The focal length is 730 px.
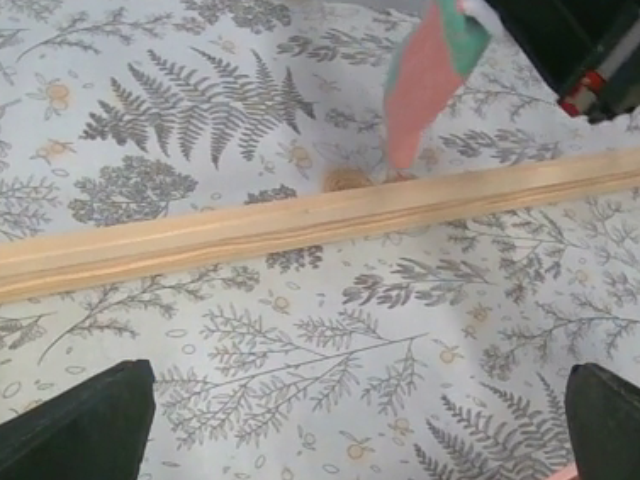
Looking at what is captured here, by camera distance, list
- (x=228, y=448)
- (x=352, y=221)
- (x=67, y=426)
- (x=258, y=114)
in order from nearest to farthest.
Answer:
(x=67, y=426) < (x=228, y=448) < (x=352, y=221) < (x=258, y=114)

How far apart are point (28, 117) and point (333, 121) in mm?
196

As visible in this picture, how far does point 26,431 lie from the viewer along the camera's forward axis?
0.103 metres

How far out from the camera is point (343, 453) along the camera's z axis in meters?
0.394

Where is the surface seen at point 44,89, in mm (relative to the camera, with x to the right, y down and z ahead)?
(-168, -92, 465)

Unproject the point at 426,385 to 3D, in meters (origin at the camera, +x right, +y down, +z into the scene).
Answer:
(0.065, 0.088, 0.430)

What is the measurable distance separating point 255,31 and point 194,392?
0.919 ft

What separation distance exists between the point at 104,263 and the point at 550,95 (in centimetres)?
39.4

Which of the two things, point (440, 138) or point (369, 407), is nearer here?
point (369, 407)

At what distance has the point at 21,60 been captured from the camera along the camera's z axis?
472mm

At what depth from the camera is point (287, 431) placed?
39.2 cm

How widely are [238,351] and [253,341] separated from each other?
11 mm

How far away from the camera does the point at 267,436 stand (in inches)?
15.26

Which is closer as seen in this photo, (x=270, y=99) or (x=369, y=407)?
(x=369, y=407)

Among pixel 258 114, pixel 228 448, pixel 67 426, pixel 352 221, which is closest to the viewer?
pixel 67 426

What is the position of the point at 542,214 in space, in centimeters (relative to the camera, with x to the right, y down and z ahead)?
(16.5, -1.8, 53.1)

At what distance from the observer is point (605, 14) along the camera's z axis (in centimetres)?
29.0

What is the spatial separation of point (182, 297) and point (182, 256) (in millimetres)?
23

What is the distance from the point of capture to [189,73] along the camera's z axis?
505 millimetres

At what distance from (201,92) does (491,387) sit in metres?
0.271

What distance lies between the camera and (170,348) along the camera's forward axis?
1.310 feet

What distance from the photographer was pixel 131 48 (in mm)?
503

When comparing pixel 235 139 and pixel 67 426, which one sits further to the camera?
pixel 235 139
